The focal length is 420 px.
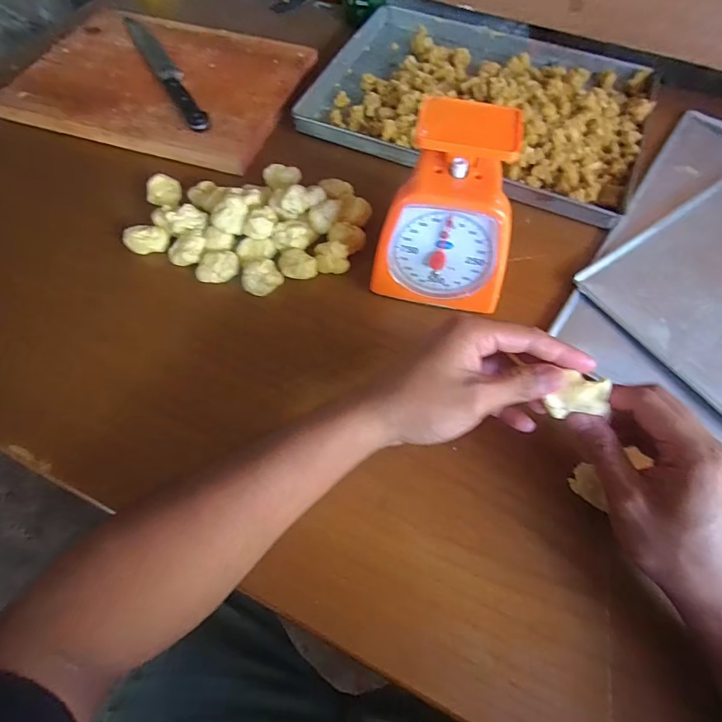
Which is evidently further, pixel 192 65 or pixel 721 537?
pixel 192 65

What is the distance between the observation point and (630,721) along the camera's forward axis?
0.28 meters

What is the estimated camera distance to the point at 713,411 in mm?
370

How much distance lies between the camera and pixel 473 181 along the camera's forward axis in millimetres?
343

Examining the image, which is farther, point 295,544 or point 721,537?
point 295,544

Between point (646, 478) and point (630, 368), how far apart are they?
0.16m

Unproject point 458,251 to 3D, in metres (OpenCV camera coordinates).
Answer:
(0.088, -0.098, 0.373)

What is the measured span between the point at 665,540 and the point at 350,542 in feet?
0.69

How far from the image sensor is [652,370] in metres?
0.39

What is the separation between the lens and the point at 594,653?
29.6 cm

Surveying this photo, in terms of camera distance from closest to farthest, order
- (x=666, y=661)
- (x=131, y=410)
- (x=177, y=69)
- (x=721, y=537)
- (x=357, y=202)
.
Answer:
(x=721, y=537) < (x=666, y=661) < (x=131, y=410) < (x=357, y=202) < (x=177, y=69)

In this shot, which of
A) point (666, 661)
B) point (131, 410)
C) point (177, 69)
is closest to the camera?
point (666, 661)

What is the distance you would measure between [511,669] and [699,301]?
0.38 meters

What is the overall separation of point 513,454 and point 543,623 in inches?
4.68

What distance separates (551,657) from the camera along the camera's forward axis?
0.30m

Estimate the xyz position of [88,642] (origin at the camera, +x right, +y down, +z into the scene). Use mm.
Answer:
(-160, 165, 252)

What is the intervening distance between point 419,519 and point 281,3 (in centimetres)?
85.8

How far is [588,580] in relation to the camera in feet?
1.03

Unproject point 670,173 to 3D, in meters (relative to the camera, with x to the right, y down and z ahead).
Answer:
(0.381, -0.231, 0.509)

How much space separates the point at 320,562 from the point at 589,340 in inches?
12.49

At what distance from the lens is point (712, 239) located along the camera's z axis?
0.46m

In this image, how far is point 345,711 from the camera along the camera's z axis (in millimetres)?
434

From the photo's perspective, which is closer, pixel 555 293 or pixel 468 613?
pixel 468 613
